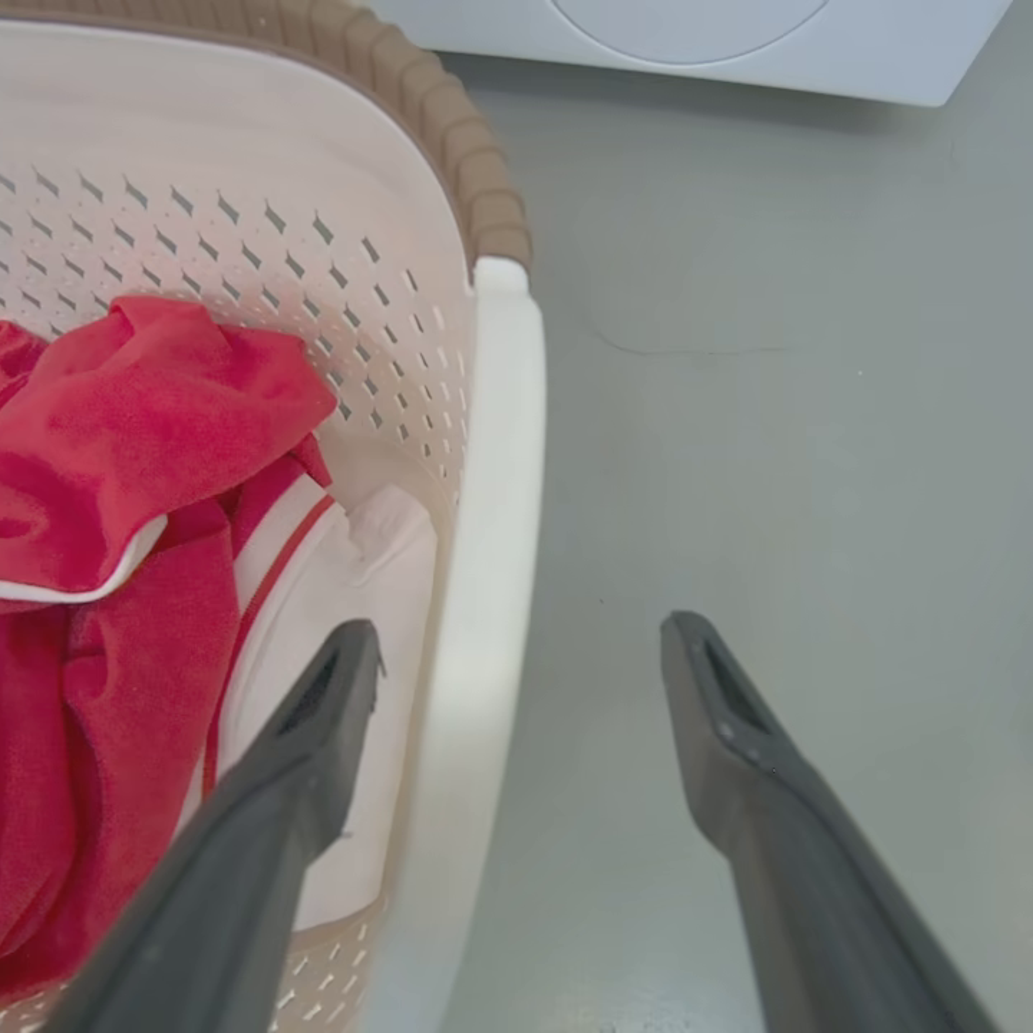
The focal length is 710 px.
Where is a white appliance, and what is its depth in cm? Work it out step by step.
Location: (861, 48)
Opposite edges: (465, 53), (977, 53)
Apparent size = 977 - 465 = 512 px
True size ≈ 19.3 cm
Depth = focal length · true size / apparent size = 710 · 19.3 / 512 = 26.8 cm
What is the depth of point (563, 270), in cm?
28.3
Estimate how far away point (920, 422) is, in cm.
25.8
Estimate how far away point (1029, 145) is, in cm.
28.4
